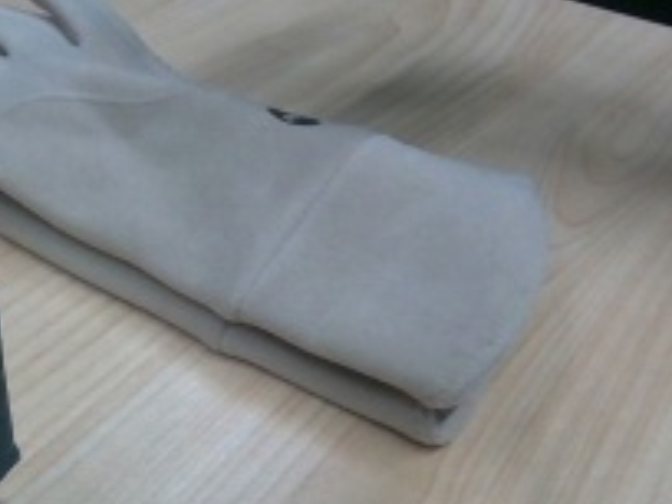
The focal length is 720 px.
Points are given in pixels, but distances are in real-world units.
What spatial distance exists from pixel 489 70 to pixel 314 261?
0.587 feet

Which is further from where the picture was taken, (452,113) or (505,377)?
(452,113)

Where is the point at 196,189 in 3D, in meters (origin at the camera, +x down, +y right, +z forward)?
(-0.016, -0.037, 0.187)

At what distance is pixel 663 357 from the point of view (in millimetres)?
191

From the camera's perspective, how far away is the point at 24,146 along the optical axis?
7.81 inches

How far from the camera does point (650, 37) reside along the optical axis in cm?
35.7

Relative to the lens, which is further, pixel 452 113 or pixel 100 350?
pixel 452 113

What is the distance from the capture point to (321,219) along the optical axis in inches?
6.95

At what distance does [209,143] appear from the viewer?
191mm

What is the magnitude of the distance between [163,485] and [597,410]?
0.341 ft

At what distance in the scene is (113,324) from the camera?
0.18 meters

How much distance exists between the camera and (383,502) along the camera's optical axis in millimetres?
149

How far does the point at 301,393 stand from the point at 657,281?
11.4 cm

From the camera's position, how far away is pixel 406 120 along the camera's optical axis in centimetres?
27.7

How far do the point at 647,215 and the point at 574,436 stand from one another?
103mm

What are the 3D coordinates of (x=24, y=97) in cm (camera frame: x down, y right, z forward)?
(-4.5, -9.0, 20.4)

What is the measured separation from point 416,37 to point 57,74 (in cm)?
18.5

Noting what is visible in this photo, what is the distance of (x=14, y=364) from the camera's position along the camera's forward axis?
168 millimetres

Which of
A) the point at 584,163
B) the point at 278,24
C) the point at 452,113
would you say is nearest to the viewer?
the point at 584,163

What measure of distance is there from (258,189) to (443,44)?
0.18 metres

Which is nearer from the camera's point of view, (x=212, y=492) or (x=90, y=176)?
(x=212, y=492)

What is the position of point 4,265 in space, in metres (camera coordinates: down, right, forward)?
(0.004, -0.093, 0.196)

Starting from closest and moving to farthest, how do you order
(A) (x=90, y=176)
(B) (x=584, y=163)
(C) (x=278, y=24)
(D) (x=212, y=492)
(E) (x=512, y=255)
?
1. (D) (x=212, y=492)
2. (E) (x=512, y=255)
3. (A) (x=90, y=176)
4. (B) (x=584, y=163)
5. (C) (x=278, y=24)
